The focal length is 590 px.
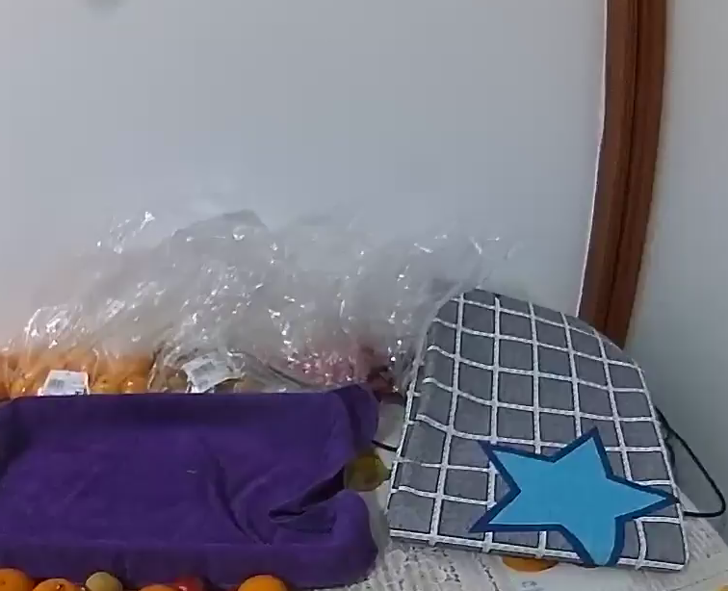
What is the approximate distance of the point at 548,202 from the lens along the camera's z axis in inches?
28.56

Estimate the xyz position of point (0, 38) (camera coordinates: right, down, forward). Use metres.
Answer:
(-0.382, -0.316, 0.532)

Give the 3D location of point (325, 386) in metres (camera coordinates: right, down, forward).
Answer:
(-0.038, 0.089, 0.576)

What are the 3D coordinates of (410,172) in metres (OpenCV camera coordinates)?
(0.055, -0.145, 0.685)

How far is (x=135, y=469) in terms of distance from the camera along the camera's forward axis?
46.8cm

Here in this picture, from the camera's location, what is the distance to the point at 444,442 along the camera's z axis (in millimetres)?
490

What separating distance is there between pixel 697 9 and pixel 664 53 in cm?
8.0

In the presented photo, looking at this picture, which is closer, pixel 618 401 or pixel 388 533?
pixel 388 533

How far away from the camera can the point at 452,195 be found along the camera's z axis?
70.2 centimetres

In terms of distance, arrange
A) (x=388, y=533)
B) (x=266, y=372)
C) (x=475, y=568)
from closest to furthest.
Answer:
(x=475, y=568), (x=388, y=533), (x=266, y=372)

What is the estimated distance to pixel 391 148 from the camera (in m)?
0.671

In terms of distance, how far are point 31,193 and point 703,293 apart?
75.2cm

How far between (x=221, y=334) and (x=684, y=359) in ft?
1.693

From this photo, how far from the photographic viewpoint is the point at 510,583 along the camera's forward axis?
363 mm

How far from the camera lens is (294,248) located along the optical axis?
0.563 meters

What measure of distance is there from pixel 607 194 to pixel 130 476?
2.060ft

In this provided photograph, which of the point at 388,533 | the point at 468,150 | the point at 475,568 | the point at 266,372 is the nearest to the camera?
the point at 475,568

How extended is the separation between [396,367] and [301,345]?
102mm

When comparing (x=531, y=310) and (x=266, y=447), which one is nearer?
(x=266, y=447)

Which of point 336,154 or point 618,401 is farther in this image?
point 336,154

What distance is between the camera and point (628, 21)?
0.611m

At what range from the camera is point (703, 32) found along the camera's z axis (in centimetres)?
53.7

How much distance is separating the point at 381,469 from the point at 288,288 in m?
0.222
